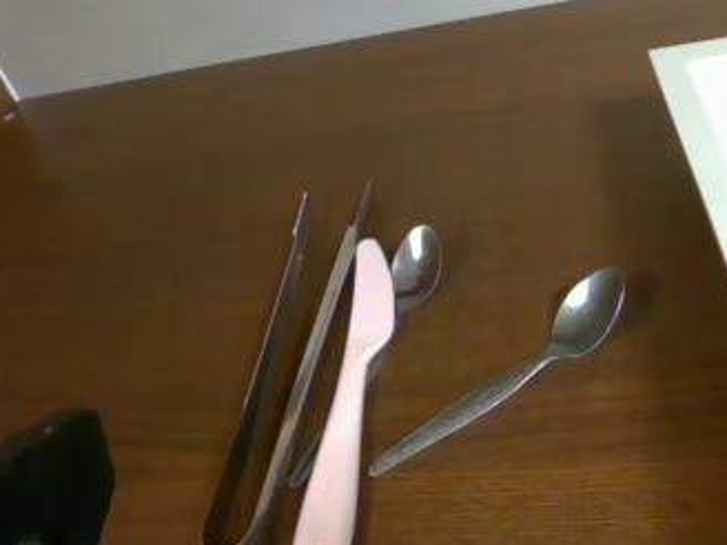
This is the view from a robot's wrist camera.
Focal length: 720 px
Straight-line from the fingertips, is the spoon at [588, 311] further than 53 centimeters away? (yes/no)
No.
Quick one: in the image, is the white plastic utensil at [331, 495] right of the spoon at [588, 311] or left of it?
Left.
To narrow the gap to the white plastic utensil at [331, 495], which vertical direction should the gripper move in the picture?
Down.
